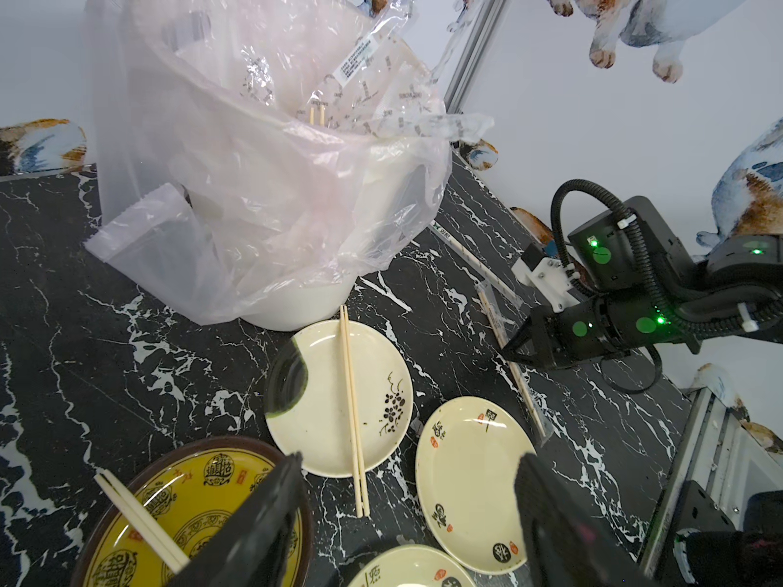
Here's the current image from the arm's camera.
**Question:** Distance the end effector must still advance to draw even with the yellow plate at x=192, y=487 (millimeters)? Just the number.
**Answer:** 104

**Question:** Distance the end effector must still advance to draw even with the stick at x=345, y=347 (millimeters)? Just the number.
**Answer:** 225

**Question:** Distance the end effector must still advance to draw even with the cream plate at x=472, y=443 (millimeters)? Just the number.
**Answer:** 191

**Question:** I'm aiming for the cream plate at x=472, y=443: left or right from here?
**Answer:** right

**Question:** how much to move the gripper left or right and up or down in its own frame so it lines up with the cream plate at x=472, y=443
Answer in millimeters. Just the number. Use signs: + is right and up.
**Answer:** 68, -223

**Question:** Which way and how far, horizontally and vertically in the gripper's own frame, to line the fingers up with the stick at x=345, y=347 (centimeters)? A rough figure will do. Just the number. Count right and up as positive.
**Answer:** -7, -13

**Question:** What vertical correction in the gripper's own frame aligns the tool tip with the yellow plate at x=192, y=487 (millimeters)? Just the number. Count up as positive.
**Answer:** -164

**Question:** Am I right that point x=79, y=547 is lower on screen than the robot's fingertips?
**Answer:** yes

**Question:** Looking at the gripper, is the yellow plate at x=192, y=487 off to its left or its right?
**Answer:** left

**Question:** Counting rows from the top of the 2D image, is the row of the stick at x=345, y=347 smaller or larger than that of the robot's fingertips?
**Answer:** smaller

